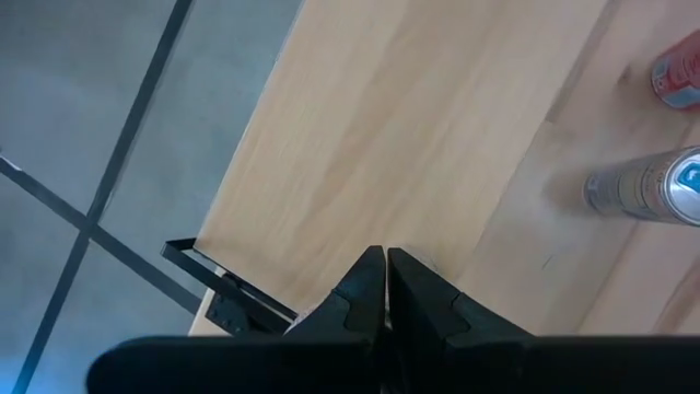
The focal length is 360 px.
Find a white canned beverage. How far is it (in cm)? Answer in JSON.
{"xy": [645, 189], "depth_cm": 24.5}
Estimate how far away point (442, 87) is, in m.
0.25
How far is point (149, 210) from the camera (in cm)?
146.0
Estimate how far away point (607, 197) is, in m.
0.30
